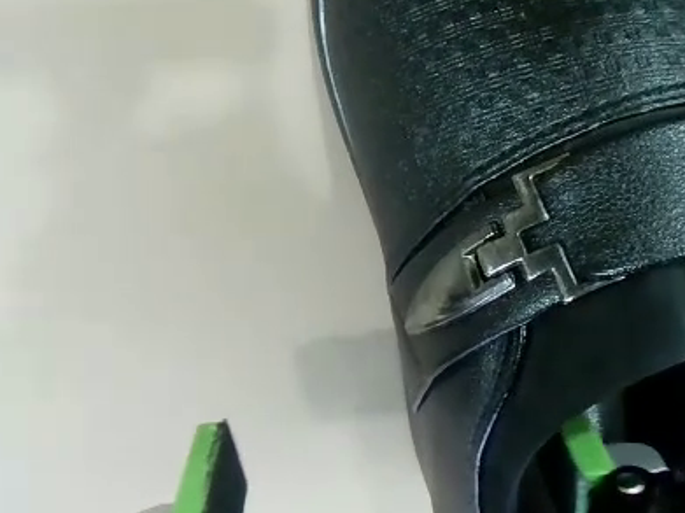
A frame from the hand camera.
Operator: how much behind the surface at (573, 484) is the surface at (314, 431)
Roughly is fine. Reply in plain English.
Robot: How much farther the surface at (314, 431) is than the surface at (573, 484) from the camera: 9 centimetres.
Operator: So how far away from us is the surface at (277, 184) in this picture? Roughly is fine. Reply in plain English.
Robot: The camera's distance to the surface at (277, 184) comes out to 17 centimetres.
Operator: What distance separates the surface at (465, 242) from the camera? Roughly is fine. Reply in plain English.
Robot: The surface at (465, 242) sits 11 centimetres from the camera.
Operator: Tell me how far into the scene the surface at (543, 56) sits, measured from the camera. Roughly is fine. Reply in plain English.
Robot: The photo places the surface at (543, 56) at a depth of 11 centimetres.
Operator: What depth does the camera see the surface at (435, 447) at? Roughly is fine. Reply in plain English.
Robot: The z-distance from the camera to the surface at (435, 447) is 13 centimetres.
